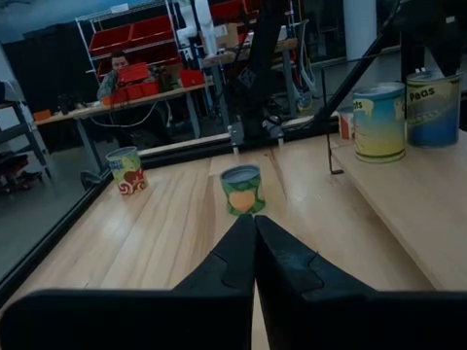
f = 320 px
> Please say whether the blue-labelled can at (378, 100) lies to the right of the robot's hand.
Yes.
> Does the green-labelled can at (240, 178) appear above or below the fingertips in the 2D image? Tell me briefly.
In the 2D image, the green-labelled can at (240, 178) is above the fingertips.
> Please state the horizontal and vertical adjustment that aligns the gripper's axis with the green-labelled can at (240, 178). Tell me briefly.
Go 0.3 centimetres to the right and 10.6 centimetres down.
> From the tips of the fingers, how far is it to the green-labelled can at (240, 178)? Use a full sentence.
From the end effector fingertips to the green-labelled can at (240, 178) it is 36.5 centimetres.
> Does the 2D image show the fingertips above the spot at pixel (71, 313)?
Yes.
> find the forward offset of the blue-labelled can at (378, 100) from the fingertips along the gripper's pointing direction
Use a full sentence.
The remaining forward travel before the fingers are even with the blue-labelled can at (378, 100) is 33.1 centimetres.
